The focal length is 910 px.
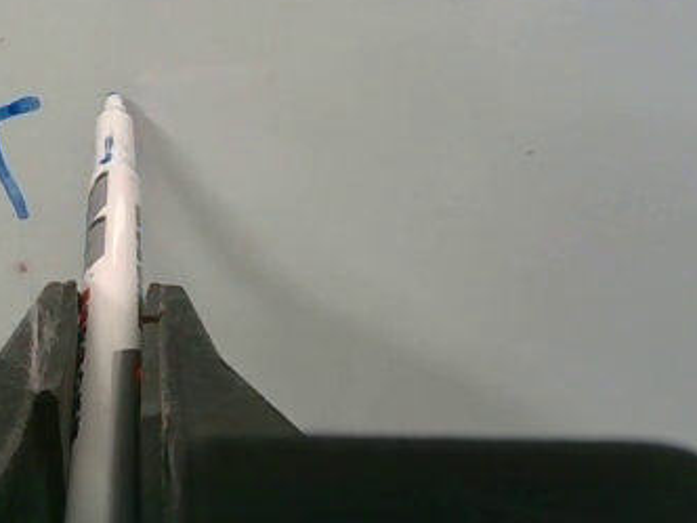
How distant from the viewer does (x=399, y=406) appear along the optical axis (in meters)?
0.219

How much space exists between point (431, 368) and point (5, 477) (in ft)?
0.501

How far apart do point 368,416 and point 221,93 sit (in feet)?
0.276

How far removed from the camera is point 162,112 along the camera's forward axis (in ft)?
0.630

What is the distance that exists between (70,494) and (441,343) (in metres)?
0.128

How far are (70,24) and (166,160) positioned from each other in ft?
0.119

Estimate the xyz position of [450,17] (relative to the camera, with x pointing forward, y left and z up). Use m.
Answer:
(0.178, -0.019, 0.047)

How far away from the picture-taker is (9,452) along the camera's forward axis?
7.6cm

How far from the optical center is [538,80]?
7.18 inches

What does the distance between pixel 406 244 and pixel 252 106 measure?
0.044 meters

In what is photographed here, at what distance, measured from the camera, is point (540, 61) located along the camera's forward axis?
0.593 ft

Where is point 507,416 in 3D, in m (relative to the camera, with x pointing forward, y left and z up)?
(0.217, -0.034, -0.034)

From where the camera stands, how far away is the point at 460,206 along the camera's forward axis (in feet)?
0.640

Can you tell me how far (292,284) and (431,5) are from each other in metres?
0.068

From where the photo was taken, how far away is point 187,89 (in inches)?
7.44

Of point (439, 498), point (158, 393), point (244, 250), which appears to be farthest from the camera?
point (244, 250)

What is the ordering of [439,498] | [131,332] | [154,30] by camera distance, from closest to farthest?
[439,498] → [131,332] → [154,30]

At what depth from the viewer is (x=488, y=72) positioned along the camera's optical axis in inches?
7.18

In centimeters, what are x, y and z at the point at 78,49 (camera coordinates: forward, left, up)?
(18.7, 5.8, 4.6)

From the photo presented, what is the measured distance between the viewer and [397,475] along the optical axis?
0.036m

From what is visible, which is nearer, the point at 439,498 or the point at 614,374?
the point at 439,498

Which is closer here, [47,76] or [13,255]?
[47,76]
